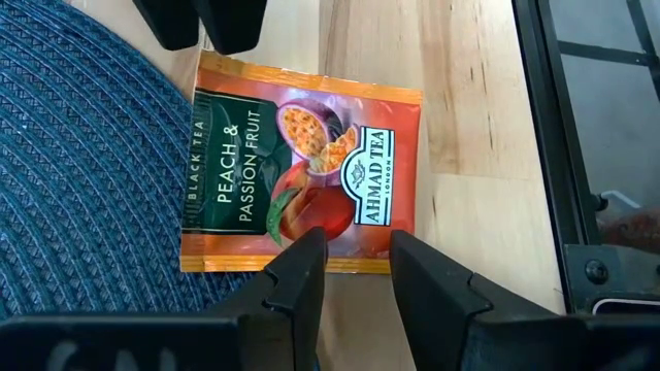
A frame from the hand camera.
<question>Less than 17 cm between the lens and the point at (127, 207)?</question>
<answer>Yes</answer>
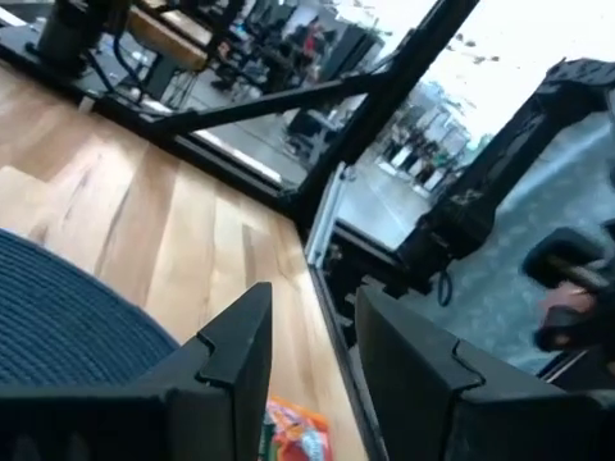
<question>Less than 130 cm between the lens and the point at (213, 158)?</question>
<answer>Yes</answer>
